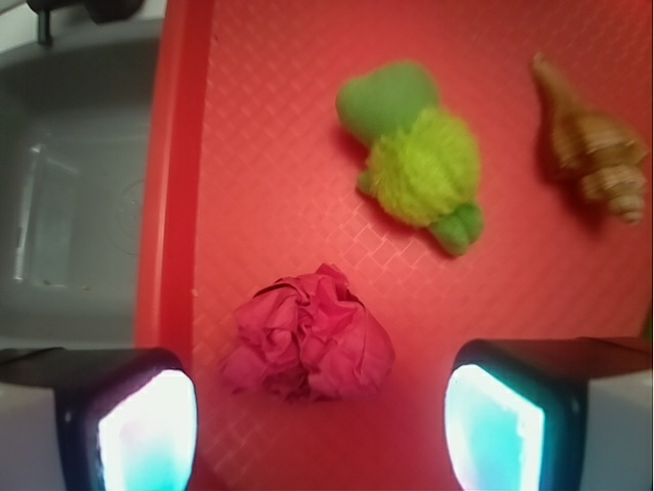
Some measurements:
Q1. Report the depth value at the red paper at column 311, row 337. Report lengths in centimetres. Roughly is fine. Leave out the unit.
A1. 10

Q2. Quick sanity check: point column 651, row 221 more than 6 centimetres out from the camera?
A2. yes

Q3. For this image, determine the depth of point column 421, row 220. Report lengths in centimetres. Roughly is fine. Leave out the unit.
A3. 12

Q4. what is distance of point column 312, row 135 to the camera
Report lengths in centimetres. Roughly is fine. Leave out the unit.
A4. 15

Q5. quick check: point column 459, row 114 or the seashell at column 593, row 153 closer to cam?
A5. seashell at column 593, row 153

